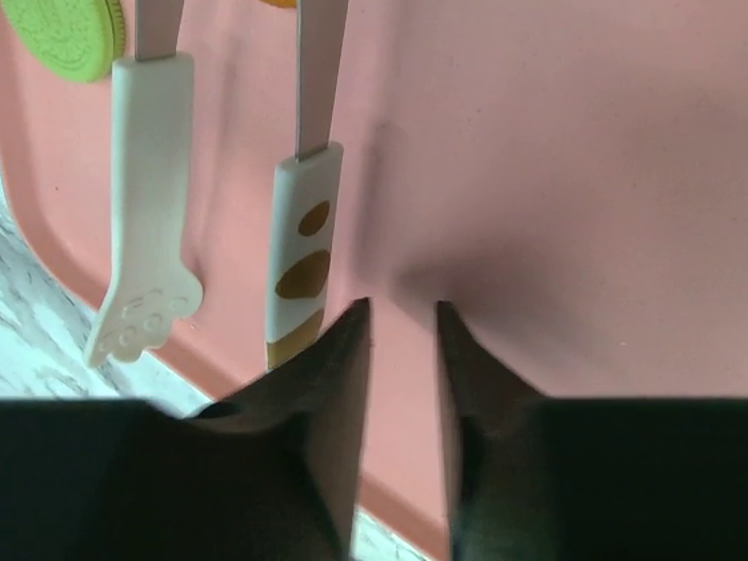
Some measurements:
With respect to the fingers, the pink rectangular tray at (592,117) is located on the right.
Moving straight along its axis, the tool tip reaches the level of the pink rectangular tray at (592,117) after 1.0 centimetres.
